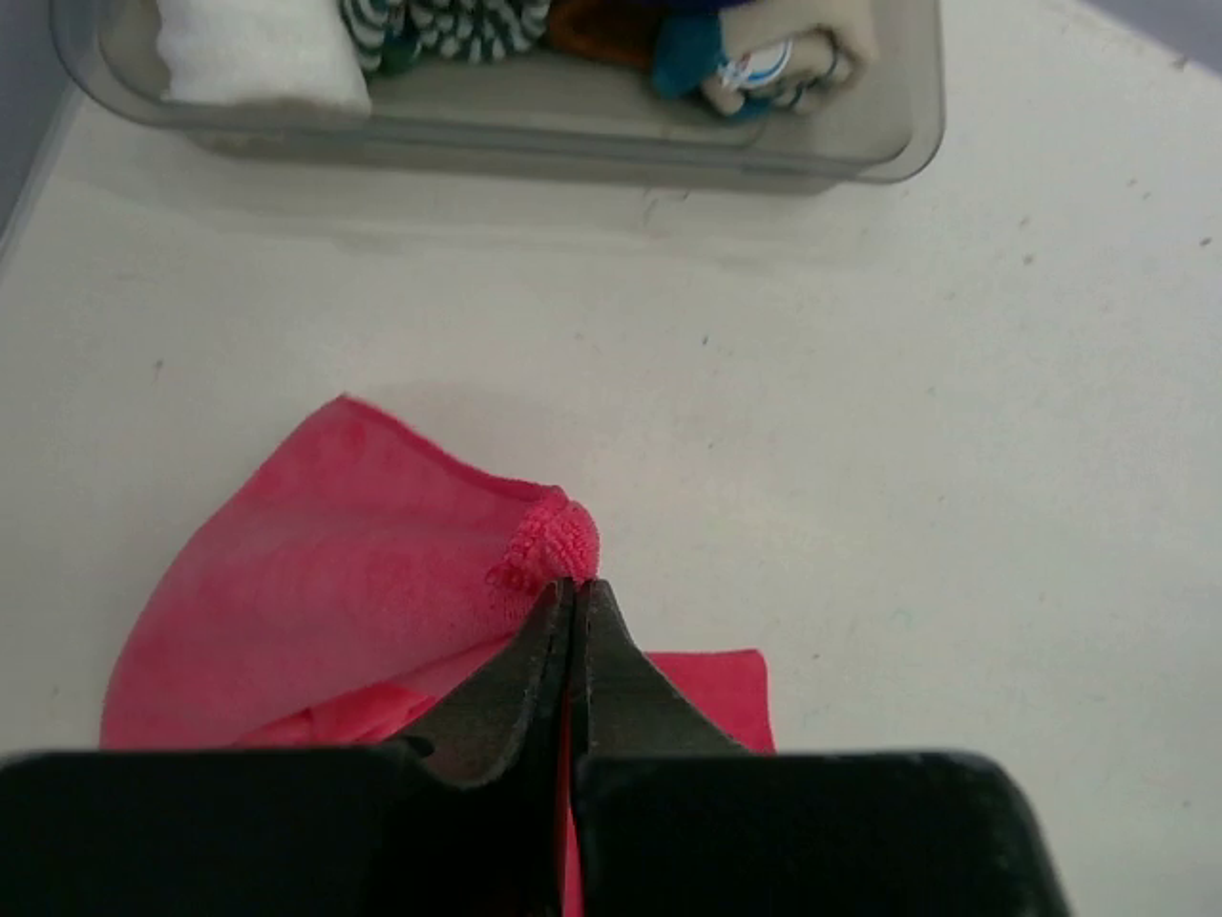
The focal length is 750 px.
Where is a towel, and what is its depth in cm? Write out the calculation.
Pixel: (231, 52)
Opposite edges: (163, 58), (356, 58)
Span in pixels = 356 - 163 = 193 px
True span ≈ 8.5 cm
Depth = focal length * true span / span in pixels = 750 * 8.5 / 193 = 33.0 cm
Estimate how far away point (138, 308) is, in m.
0.381
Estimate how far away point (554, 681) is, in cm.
9.4
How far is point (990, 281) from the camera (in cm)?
50.5
